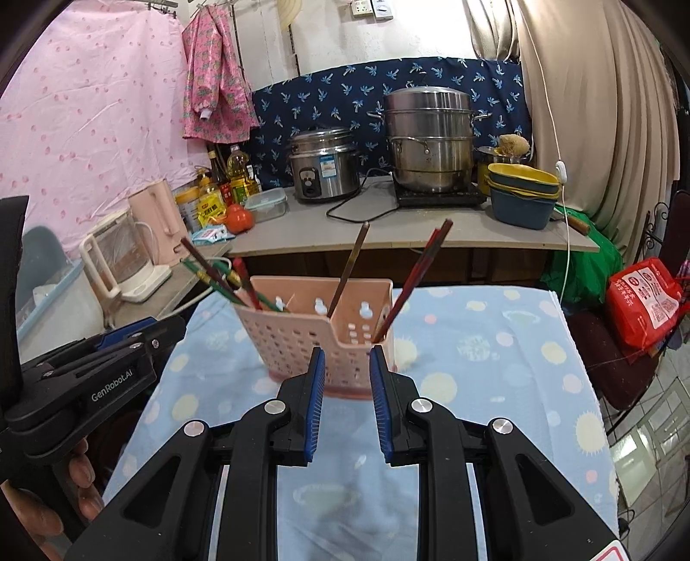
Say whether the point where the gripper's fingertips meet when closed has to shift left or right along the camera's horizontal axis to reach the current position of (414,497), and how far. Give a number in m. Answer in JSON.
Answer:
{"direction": "right", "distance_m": 0.069}

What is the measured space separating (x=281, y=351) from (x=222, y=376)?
15.2cm

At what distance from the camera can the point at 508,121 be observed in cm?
73.5

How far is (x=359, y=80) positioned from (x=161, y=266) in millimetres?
973

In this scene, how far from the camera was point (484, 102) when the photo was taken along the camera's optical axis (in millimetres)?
757

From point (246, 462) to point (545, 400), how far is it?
1.200 feet

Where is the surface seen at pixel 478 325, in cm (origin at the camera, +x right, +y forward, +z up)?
(21.4, 39.5, -5.7)

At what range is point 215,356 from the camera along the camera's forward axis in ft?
1.401

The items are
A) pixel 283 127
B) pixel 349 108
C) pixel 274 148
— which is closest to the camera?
pixel 349 108

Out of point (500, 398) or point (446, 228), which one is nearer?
point (446, 228)

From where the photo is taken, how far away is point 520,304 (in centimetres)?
41.2

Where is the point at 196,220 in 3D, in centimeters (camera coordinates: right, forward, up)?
(-54.9, 84.5, 25.6)

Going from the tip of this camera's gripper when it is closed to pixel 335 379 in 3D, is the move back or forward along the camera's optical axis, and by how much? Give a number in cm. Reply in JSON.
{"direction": "forward", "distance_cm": 18.8}

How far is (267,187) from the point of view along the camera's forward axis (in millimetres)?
1245

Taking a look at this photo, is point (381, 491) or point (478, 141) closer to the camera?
point (381, 491)

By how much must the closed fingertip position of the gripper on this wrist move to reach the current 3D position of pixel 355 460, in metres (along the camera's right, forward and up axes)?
(0.009, 0.131, -0.157)

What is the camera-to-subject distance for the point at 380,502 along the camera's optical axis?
21.2cm

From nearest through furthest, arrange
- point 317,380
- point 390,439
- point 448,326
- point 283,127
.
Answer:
point 390,439 < point 317,380 < point 448,326 < point 283,127

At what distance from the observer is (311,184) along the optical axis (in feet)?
2.779

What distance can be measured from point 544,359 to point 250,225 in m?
0.843

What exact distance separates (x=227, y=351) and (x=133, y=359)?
0.381 metres

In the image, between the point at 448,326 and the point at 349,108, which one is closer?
the point at 448,326

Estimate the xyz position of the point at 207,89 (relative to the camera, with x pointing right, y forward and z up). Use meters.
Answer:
(-0.543, 0.715, 0.780)

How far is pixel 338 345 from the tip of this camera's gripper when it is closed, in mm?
146

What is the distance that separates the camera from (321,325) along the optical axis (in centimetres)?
25.9

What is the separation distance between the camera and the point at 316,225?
0.753 m

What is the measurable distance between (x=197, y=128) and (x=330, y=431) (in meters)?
1.136
